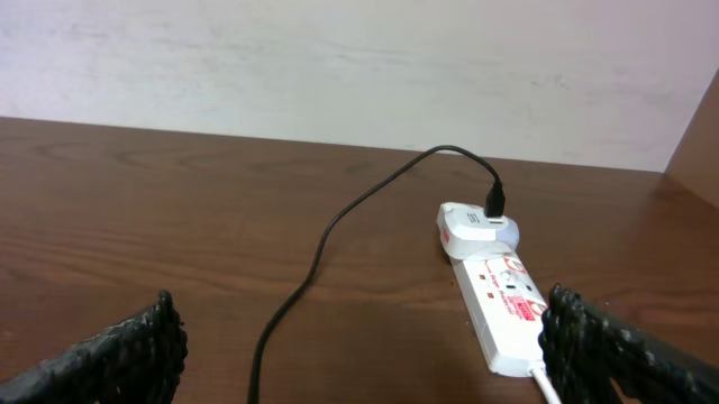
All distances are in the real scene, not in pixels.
Straight-line distance, the spot at (x=261, y=177) to the spot at (x=392, y=213)? Tell me briefly.
~0.195 m
Straight-line distance, the spot at (x=245, y=317) to the spot at (x=344, y=124)? Tell me briefly.
~0.384 m
Straight-line distance, the spot at (x=265, y=323) to the spot at (x=435, y=20)? Tell me briefly.
~0.470 m
How much more distant than the spot at (x=392, y=213) is the spot at (x=344, y=124)? Tell me briefly.
By about 0.149 m.
what depth is the spot at (x=261, y=177) at
Tell me briefly.
Estimated at 0.516 m.
What distance is the spot at (x=265, y=323) from the camera at? Answer in a sentence.
The depth is 0.303 m.
Can you tell how far the spot at (x=246, y=134) is from the camera? Answer in a sentence.
It's 0.617 m away.
Please tell me the depth of the spot at (x=245, y=317) as seen from the camera. Tell me briefly.
0.307 m or so.
